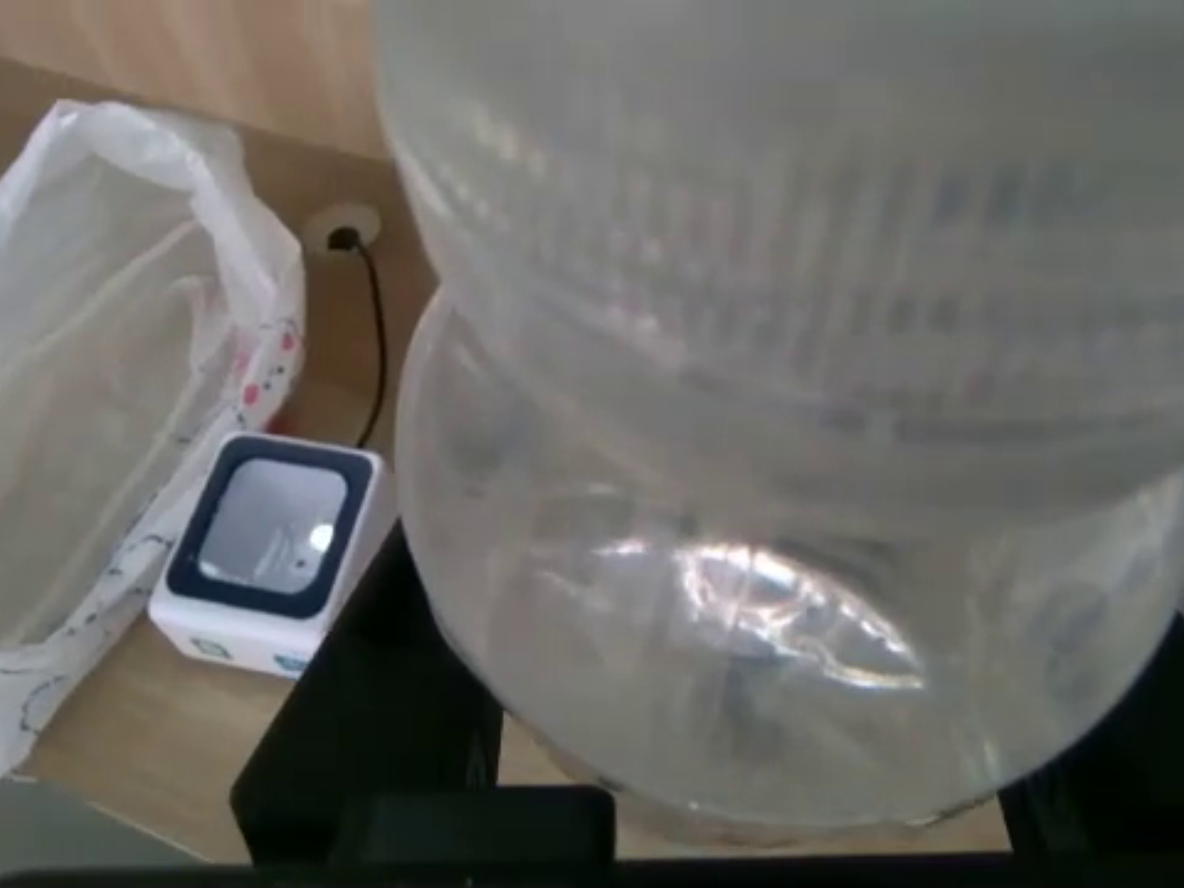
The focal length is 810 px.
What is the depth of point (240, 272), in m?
0.521
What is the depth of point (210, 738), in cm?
43.2
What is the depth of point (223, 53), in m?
0.673
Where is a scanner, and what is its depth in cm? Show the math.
Position in the image: (267, 556)
Edges: (225, 662), (322, 446)
Size in the image = √((322 − 225)² + (662 − 446)²) = 237 px
Actual size ≈ 12.7 cm
Depth = focal length × actual size ÷ size in the image = 810 × 12.7 ÷ 237 = 43.4 cm
